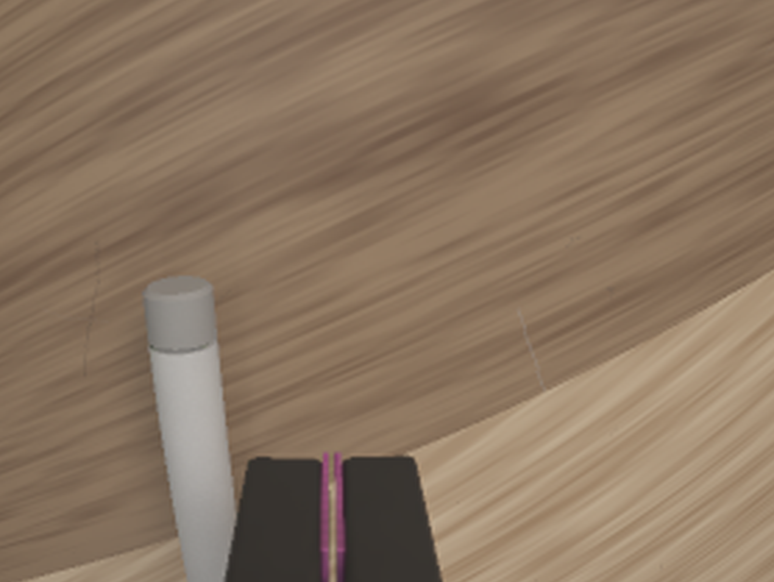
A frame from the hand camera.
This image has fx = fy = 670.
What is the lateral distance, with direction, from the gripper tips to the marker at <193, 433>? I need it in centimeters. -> 2.8 cm left
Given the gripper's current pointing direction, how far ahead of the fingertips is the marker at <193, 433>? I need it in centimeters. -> approx. 1.4 cm
